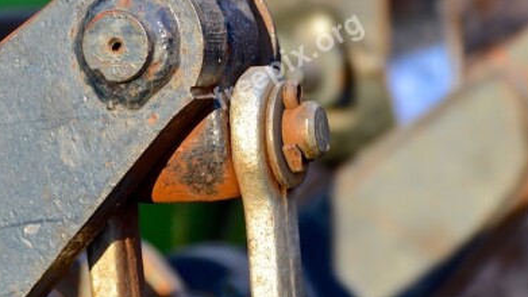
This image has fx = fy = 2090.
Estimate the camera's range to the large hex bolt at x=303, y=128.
The depth is 89.2 cm.

